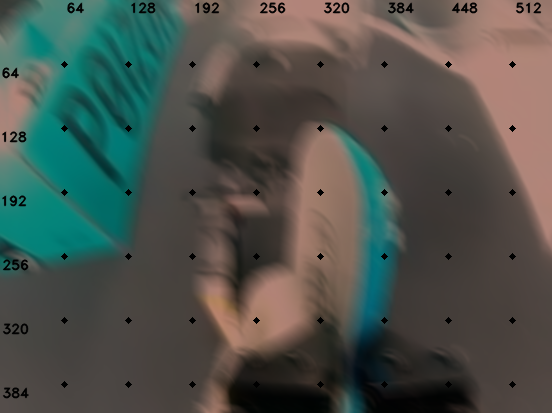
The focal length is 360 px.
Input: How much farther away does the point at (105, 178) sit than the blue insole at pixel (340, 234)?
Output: 21.3 cm.
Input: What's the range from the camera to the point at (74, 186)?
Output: 27.2 cm.
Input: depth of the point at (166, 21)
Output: 47.6 cm.
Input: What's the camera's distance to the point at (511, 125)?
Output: 112.9 cm.
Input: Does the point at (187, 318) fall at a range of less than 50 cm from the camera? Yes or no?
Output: Yes.
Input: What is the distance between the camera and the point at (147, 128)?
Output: 41.1 cm.
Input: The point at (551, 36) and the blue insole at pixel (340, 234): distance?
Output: 194.2 cm.
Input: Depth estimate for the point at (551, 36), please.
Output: 125.3 cm.
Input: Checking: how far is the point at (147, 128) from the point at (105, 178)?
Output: 11.5 cm.
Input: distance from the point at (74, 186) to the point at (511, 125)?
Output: 139.0 cm.
